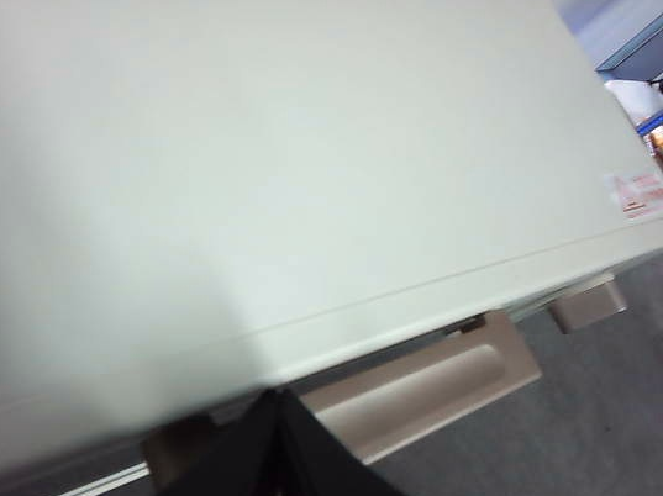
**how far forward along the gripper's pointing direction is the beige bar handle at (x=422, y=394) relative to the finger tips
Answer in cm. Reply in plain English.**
The beige bar handle at (x=422, y=394): 4.3 cm.

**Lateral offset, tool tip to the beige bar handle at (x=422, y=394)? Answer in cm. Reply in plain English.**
Best guess: 4.3 cm to the right.

